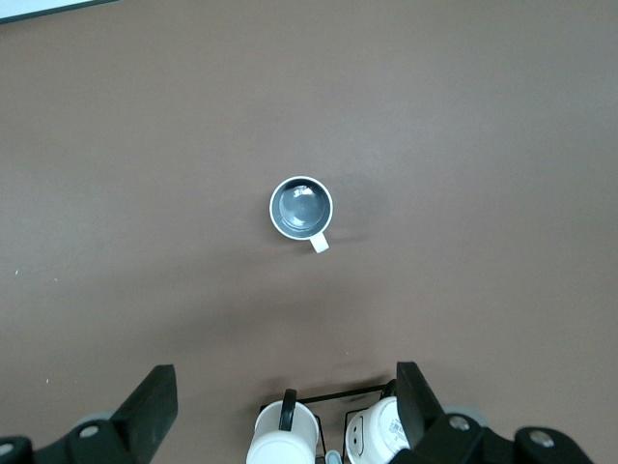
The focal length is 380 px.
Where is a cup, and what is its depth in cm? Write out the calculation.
Position in the image: (301, 208)
Edges: (269, 209), (332, 217)
Span in pixels = sqrt((332 - 269)**2 + (217 - 209)**2) = 64 px
Real span ~ 8.8 cm
Distance = focal length * real span / span in pixels = 380 * 8.8 / 64 = 52.3 cm
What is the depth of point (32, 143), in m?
0.565
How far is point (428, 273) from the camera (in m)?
0.580
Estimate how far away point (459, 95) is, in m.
0.551
